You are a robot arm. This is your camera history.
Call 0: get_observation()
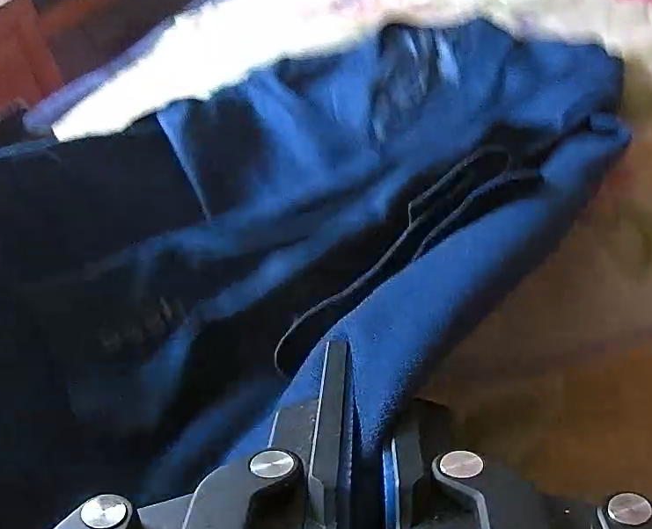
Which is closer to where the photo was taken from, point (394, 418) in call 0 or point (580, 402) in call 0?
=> point (394, 418) in call 0
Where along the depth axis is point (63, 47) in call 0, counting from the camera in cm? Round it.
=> 138 centimeters
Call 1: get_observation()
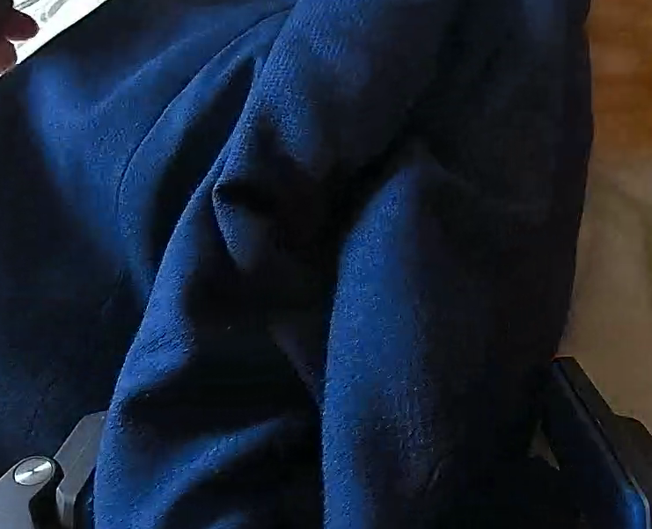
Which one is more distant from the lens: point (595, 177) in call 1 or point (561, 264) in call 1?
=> point (595, 177) in call 1
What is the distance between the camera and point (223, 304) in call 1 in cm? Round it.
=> 9 centimeters
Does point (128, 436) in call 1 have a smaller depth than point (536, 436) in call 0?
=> yes
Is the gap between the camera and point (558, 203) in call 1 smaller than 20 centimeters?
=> yes
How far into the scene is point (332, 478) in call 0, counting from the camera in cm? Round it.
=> 8 centimeters
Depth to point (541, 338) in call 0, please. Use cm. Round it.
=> 28 centimeters
